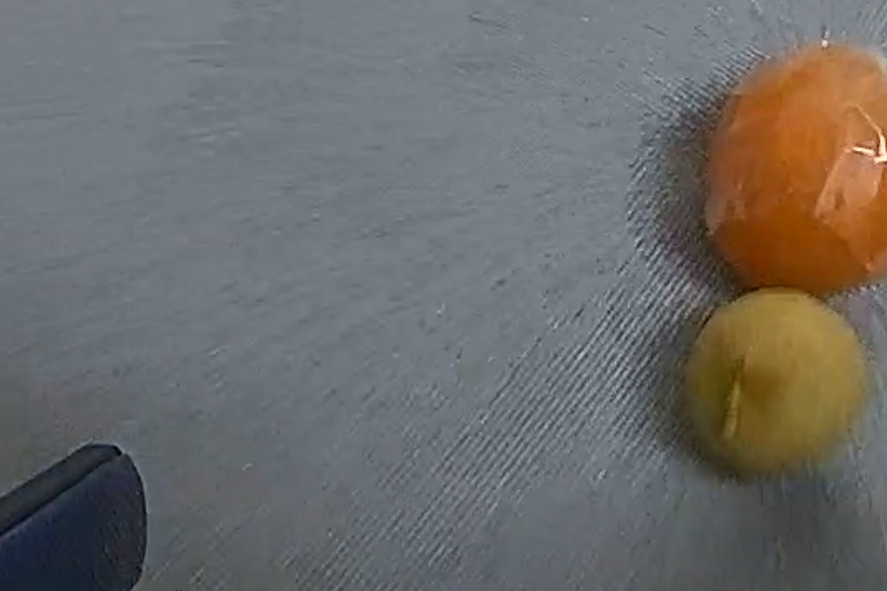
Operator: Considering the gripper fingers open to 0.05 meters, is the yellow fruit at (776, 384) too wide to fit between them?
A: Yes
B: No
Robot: B
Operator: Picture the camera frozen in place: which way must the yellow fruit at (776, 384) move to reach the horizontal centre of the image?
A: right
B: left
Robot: B
